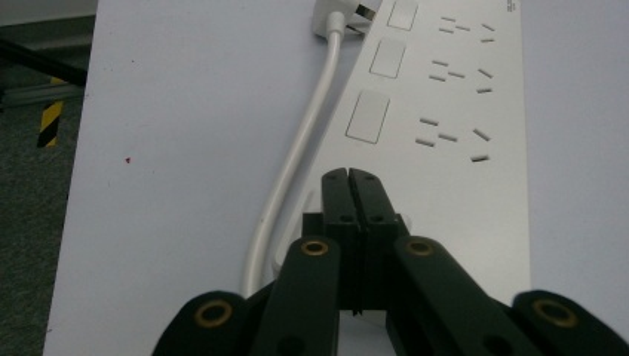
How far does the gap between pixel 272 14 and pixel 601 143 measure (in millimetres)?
219

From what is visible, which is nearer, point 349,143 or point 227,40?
point 349,143

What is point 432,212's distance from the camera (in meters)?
0.120

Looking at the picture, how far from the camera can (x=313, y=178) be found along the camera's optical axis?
0.370 ft

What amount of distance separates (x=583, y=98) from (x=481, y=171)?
12.2 centimetres

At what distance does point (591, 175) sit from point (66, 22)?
60.23 inches

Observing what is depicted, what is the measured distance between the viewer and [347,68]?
0.200m

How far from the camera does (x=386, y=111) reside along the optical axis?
0.482 ft

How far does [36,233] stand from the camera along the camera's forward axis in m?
0.786

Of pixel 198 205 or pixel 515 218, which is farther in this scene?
pixel 198 205

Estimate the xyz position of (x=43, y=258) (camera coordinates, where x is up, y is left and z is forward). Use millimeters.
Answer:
(-193, 638, 754)

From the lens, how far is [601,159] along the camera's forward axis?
0.547 ft

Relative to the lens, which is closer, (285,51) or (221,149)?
(221,149)

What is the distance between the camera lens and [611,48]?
0.221 m

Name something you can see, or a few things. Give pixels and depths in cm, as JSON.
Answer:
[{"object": "plug", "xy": [349, 15], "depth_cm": 19.6}]

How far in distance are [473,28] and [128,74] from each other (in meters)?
0.207

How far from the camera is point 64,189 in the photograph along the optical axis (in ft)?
2.807

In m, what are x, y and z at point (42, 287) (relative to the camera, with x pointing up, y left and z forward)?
(-0.248, 0.613, 0.721)
